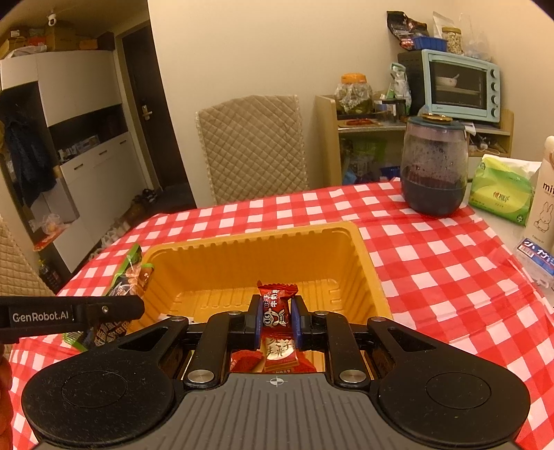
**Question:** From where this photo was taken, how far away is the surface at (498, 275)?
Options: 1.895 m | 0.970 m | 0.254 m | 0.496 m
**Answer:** 0.254 m

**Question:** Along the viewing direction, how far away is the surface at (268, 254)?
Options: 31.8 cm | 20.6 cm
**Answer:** 31.8 cm

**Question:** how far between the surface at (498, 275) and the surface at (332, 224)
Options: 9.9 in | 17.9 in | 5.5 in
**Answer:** 9.9 in

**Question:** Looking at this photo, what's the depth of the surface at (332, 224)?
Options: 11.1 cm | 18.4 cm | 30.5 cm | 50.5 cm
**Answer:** 30.5 cm

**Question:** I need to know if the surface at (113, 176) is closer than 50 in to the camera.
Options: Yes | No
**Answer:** No

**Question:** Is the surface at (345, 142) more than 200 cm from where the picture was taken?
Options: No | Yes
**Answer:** No

